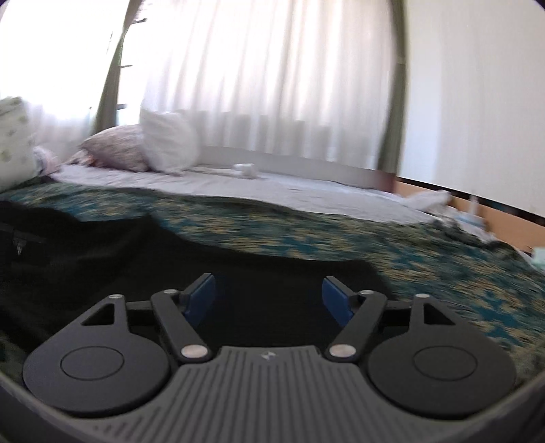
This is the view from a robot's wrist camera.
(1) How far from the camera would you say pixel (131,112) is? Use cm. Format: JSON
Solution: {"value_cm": 165.9}
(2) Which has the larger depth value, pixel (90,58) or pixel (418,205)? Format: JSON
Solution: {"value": "pixel (90,58)"}
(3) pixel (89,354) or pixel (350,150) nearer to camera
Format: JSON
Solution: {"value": "pixel (89,354)"}
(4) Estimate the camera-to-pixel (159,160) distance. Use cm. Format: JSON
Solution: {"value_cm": 113.0}
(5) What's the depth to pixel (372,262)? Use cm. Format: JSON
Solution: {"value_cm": 40.8}
